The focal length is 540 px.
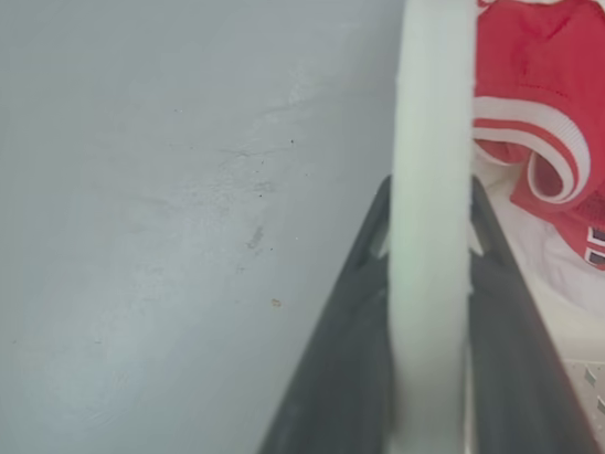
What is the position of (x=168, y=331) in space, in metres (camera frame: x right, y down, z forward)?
(-0.098, 0.078, 0.468)

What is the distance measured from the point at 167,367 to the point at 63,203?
14.6 cm

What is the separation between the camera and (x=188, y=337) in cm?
46.9

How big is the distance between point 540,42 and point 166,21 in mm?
306

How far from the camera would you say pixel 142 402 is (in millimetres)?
484

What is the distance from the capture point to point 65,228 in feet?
1.49

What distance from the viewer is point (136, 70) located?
0.42 m

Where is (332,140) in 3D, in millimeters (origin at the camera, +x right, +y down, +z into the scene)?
(22, -64, 411)

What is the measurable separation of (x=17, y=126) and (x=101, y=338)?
0.553ft

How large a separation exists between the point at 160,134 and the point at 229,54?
0.08 m

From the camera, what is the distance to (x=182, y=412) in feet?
1.59

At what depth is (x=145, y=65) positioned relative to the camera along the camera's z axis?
421 mm

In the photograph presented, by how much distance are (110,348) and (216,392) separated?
86 mm

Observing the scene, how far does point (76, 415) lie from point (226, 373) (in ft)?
0.38

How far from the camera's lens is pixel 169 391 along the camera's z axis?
1.578ft

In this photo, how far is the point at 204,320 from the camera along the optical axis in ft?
1.52

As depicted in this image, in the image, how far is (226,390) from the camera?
0.48 metres

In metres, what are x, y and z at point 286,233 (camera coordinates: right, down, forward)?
(-0.011, 0.004, 0.437)
